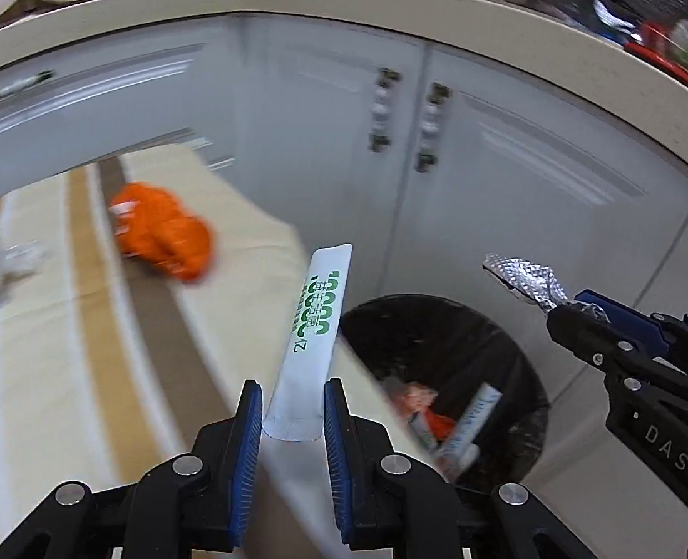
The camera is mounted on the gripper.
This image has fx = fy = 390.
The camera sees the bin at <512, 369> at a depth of 44.2 centimeters.
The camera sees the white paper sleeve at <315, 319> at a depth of 14.6 centimeters.
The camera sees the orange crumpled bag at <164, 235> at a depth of 19.6 centimeters.
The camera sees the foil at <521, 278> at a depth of 19.3 centimeters.
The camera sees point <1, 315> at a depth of 17.4 centimeters.
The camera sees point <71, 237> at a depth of 23.8 centimeters.
